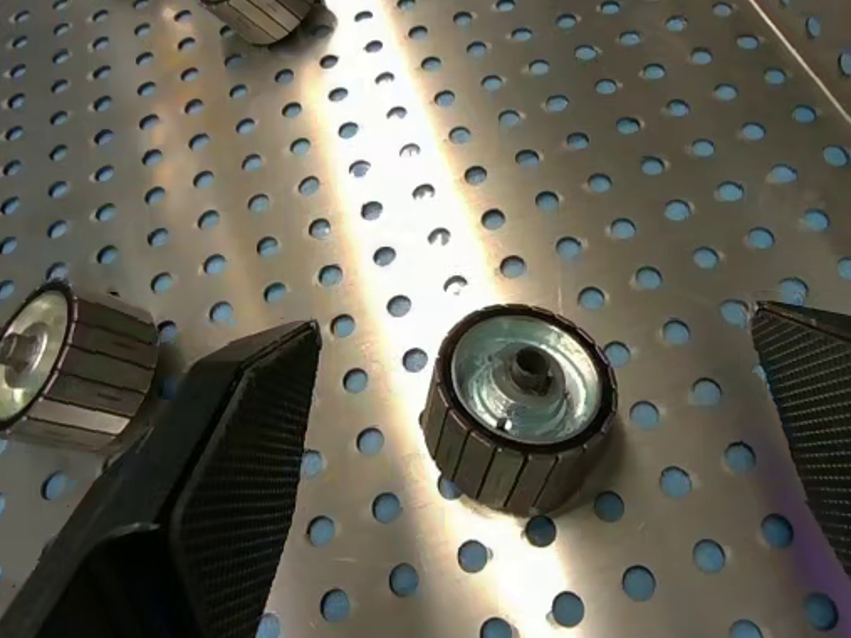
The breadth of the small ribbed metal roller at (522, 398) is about 3.6 centimetres.
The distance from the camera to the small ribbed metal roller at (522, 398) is 13.2 centimetres.
